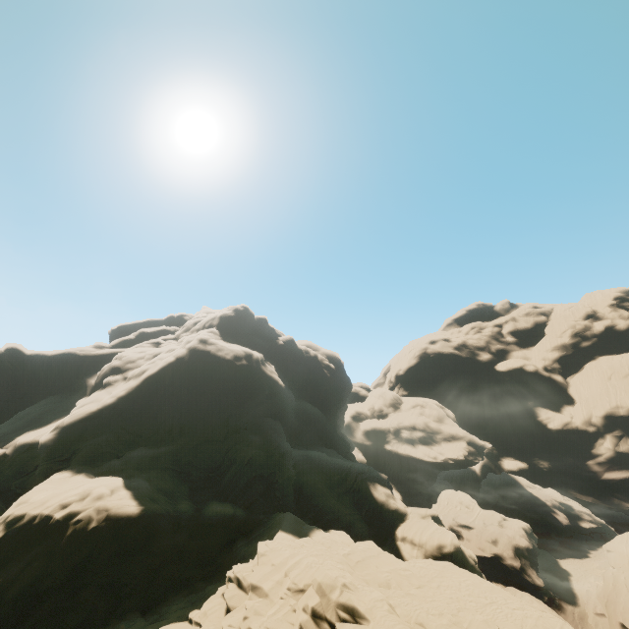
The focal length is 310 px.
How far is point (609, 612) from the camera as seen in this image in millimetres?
34125

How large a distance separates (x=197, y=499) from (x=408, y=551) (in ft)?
72.7

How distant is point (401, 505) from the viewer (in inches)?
1501

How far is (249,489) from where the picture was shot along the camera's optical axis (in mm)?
29875

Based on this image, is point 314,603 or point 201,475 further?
point 201,475

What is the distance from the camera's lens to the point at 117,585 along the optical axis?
19.7 m

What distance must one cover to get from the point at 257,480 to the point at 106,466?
13224 millimetres

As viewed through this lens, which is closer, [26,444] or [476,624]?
[476,624]

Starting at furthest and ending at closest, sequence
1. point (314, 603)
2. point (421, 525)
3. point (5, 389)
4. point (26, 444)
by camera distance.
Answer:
point (5, 389), point (421, 525), point (26, 444), point (314, 603)

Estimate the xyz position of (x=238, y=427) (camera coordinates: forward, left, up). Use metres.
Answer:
(36.69, 8.89, -13.13)

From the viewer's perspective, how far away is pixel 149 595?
20.8 metres

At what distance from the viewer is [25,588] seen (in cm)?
1723

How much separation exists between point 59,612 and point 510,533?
5487 centimetres

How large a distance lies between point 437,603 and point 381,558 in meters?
4.65

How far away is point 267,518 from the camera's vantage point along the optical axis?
28906 mm

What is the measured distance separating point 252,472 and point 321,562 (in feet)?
44.5

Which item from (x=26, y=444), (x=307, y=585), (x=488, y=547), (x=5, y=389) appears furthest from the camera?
(x=488, y=547)

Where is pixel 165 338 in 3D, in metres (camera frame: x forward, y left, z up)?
(51.28, 24.28, -3.93)

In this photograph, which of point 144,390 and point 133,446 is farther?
point 144,390

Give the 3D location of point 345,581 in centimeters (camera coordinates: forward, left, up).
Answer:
(1655, -163, -1404)

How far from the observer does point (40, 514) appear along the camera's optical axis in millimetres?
20312

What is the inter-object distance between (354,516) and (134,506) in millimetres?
23580

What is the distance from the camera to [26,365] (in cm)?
4216
